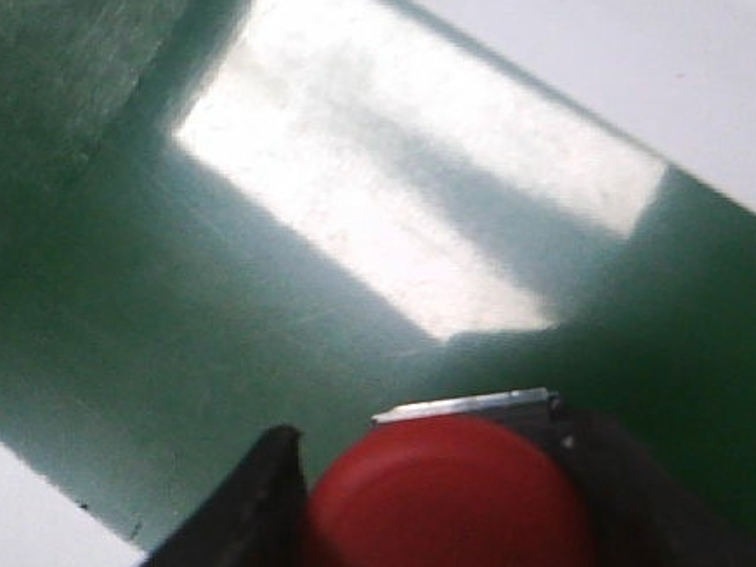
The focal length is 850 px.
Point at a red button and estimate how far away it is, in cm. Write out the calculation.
Position in the image: (448, 557)
Opposite edges: (302, 553), (595, 553)
Size in the image = 595 − 302 = 293 px
Physical size ≈ 3.0 cm
Distance from the camera = focal length × physical size ÷ size in the image = 850 × 3.0 ÷ 293 = 8.7 cm
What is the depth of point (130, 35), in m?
0.215
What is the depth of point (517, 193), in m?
0.200
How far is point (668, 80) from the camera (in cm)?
27.3
